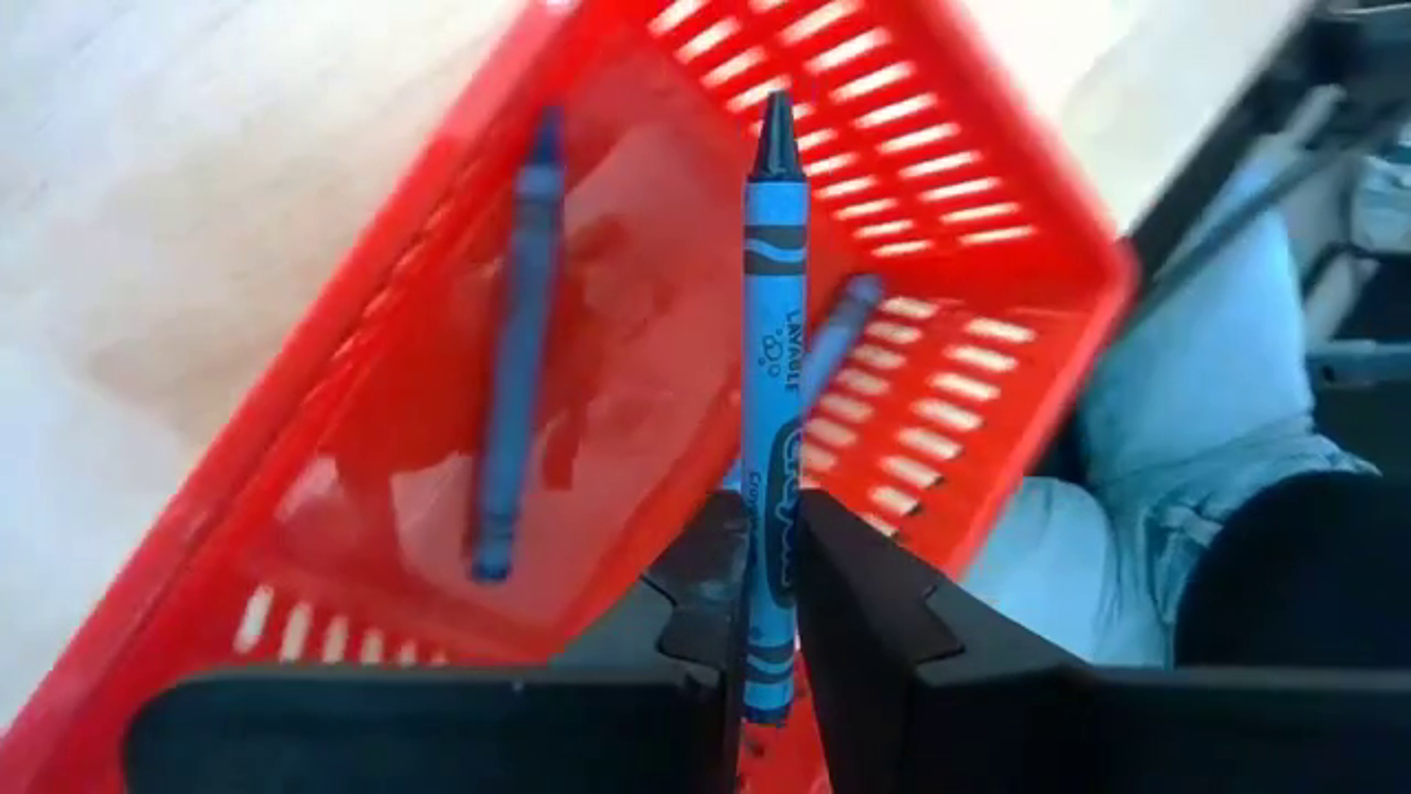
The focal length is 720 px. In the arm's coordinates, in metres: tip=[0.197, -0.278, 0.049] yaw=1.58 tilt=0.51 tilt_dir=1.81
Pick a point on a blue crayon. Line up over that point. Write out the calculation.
Blue crayon: pixel (763, 331)
Spot straight below the gripper: (633, 436)
Gap right in the picture ≈ -0.008 m, ignoring height (the point only appears right of the landing spot because of the viewpoint)
Gap up in the picture ≈ 0.032 m
Picture right, in the arm's axes = (cos(yaw), sin(yaw)) = (cos(1.58), sin(1.58)) = (-0.009, 1.000)
Picture up, in the arm's axes = (-sin(yaw), cos(yaw)) = (-1.000, -0.009)
Move = gap right × picture right + gap up × picture up = -0.008 × (-0.009, 1.000) + 0.032 × (-1.000, -0.009) = (-0.032, -0.008) m
Target = tip + move = (0.197, -0.278) + (-0.032, -0.008) = (0.165, -0.286) m
Distance to move = √((-0.032)² + (-0.008)²) = 0.033 m
Already lined up (within 0.02 m)? 0.033 ≥ 0.02, so no
